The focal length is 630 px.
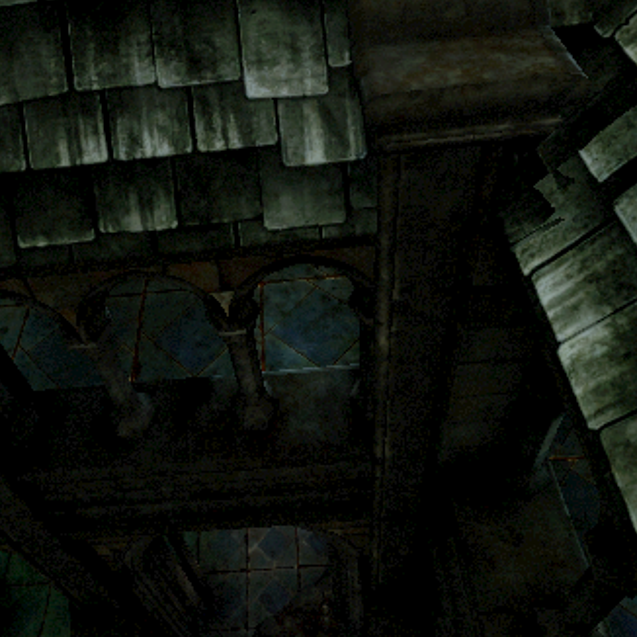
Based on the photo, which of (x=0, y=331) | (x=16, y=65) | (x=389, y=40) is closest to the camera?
(x=389, y=40)

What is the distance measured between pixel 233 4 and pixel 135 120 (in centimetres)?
70

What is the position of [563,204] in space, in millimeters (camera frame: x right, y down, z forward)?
(999, -491, 2634)

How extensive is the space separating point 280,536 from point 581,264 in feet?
30.1

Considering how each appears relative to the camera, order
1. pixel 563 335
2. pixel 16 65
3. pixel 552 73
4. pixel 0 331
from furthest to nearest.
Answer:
pixel 0 331
pixel 16 65
pixel 563 335
pixel 552 73

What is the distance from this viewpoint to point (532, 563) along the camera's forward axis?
14.3ft

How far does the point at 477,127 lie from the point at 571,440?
432 centimetres

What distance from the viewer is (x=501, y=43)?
2.12 metres

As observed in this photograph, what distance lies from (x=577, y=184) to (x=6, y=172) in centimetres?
257

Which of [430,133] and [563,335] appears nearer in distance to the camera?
[430,133]

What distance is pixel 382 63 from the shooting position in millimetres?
2094

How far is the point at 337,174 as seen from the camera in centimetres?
289

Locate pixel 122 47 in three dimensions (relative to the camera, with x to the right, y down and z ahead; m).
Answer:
(-0.92, -1.27, 2.72)

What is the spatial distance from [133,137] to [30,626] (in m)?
9.78

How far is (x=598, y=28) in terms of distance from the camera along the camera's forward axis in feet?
9.19

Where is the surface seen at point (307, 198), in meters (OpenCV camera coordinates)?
(-0.06, -0.58, 2.91)

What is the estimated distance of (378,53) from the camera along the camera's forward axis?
2.14m

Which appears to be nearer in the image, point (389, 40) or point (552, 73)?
point (552, 73)

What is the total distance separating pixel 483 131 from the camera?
212 centimetres

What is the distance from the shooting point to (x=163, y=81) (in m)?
2.76

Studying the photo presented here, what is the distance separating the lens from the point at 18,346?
6729 millimetres

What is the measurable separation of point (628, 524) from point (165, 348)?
5.24m

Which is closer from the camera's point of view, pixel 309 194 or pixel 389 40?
pixel 389 40
